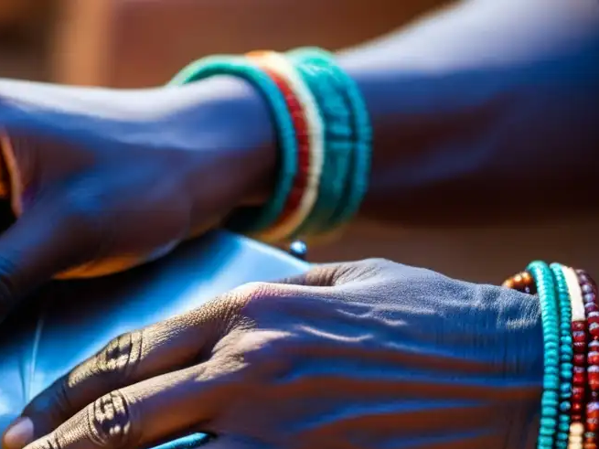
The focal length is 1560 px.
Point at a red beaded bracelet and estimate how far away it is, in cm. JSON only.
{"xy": [297, 126], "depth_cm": 46.2}
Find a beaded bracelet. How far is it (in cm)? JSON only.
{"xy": [577, 440], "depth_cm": 34.8}
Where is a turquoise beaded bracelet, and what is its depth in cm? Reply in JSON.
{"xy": [552, 435], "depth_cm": 34.9}
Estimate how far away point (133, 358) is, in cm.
35.9
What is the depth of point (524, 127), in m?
0.497
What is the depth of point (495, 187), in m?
0.512
